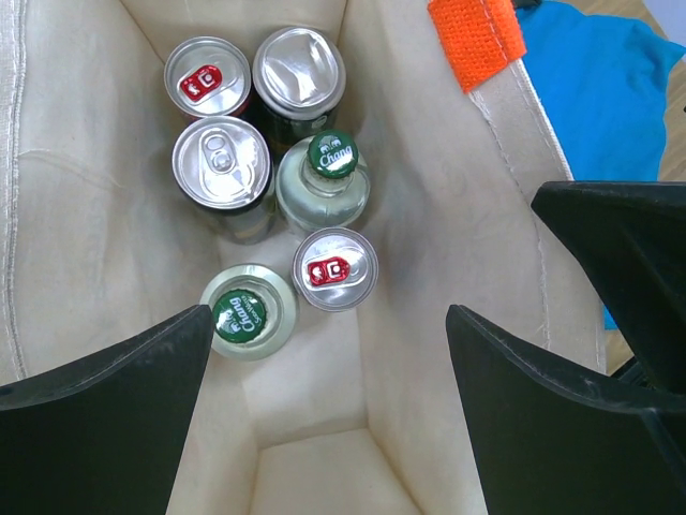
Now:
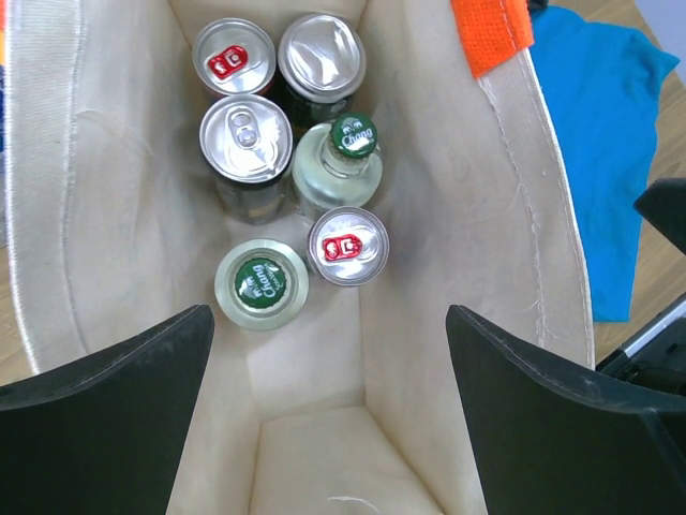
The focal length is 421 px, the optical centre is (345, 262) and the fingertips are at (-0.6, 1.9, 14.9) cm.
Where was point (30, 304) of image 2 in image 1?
out of view
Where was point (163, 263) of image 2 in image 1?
[140, 296]
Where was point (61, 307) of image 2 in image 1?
[5, 366]
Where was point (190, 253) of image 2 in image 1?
[173, 281]
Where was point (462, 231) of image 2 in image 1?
[461, 247]
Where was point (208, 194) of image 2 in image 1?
[194, 216]
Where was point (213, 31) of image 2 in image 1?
[185, 51]
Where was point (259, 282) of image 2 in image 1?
[237, 316]
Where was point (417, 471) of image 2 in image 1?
[417, 502]
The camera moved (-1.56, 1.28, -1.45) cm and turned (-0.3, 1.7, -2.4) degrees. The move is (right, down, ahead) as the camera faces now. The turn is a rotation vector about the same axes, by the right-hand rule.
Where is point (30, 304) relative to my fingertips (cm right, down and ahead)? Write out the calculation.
In image 1: out of view, so can't triangulate
Depth ≈ 13.1 cm
Right of the camera ≈ -10.0 cm
Down from the camera ≈ 1.3 cm
Offset = (right, down, depth) − fingertips = (-10.0, 1.3, 13.1) − (-0.6, 1.9, 14.9) = (-9.4, -0.6, -1.8) cm
Between the fingers? no
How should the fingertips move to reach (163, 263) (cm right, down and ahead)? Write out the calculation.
In image 1: (140, 296)
Lens distortion: small
Corrected for the turn = (140, 296) rotated by (0.3, -1.7, 2.4) degrees = (123, 285)
Parallax in x = 123 − 163 = -40 px
Pixels from centre = 123 − 345 = -222 px
Depth = (focal length × move right − pixels from centre × move ahead) / parallax = (421 × (-1.56) − (-222) × (-1.45)) / (-40) = (-656.76 − 321.9) / (-40) = -978.66 / (-40) = 24.5 cm
Right of the camera = (x − centre x) × depth / focal length = (163 − 345) × 24.5 / 421 = -10.6 cm
Down from the camera = (y − centre y) × depth / focal length = (263 − 262) × 24.5 / 421 = 0.1 cm
Offset = (right, down, depth) − fingertips = (-10.6, 0.1, 24.5) − (-0.6, 1.9, 14.9) = (-10.0, -1.8, 9.6) cm
Between the fingers? no
